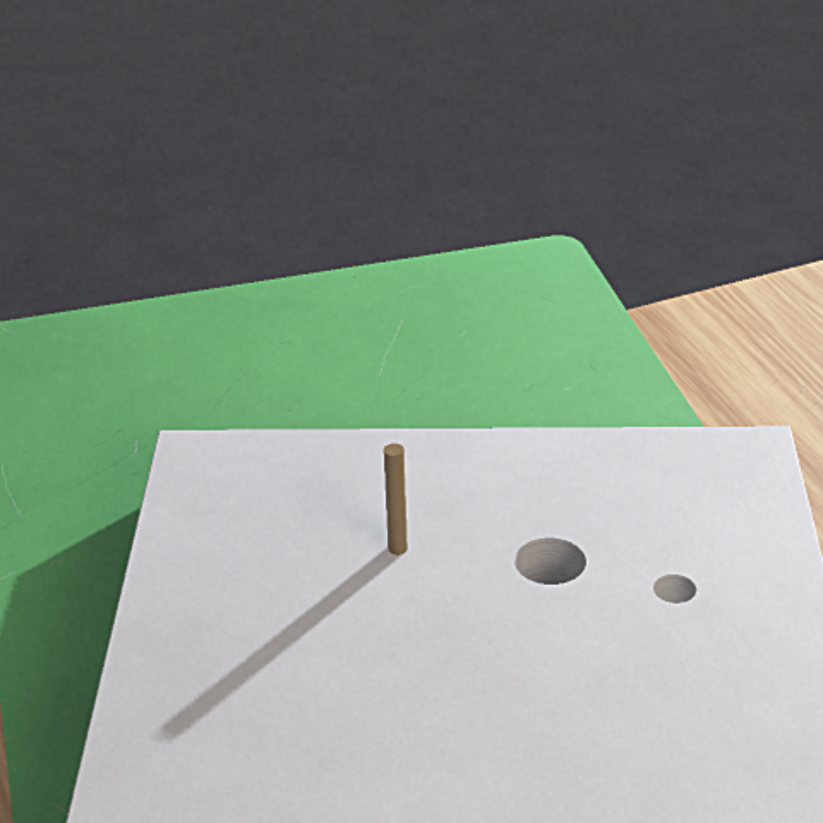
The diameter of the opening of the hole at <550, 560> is 2.2 centimeters.
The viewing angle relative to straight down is 54°.
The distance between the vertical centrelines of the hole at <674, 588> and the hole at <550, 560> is 3.9 centimeters.
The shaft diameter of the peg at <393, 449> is 0.6 centimeters.
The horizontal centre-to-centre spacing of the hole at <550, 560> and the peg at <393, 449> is 4.7 centimeters.
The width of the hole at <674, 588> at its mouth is 1.3 centimeters.
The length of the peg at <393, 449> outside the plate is 3.8 centimeters.
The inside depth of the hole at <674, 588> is 0.5 centimeters.
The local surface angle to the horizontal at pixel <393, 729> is 0°.
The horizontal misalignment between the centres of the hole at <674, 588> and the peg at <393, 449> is 8.5 centimeters.
